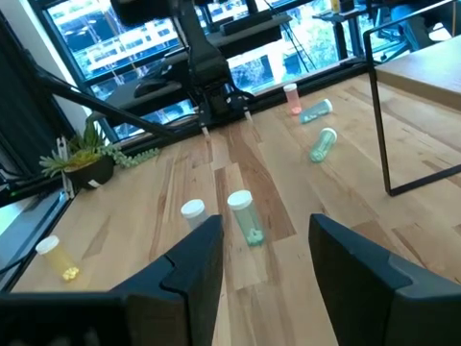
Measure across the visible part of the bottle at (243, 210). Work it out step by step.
Physical size ~ 6.6 cm
Opposite edges: (237, 191), (254, 245)
Apparent size = sqrt((254 - 237)**2 + (245 - 191)**2) = 57 px
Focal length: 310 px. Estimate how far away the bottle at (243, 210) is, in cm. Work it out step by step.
Distance from the camera = focal length * physical size / apparent size = 310 * 6.6 / 57 = 35.9 cm
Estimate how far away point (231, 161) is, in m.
0.561
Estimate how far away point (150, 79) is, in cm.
115.8
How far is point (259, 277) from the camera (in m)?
0.313
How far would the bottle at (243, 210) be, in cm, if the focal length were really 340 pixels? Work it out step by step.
Distance from the camera = focal length * physical size / apparent size = 340 * 6.6 / 57 = 39.4 cm
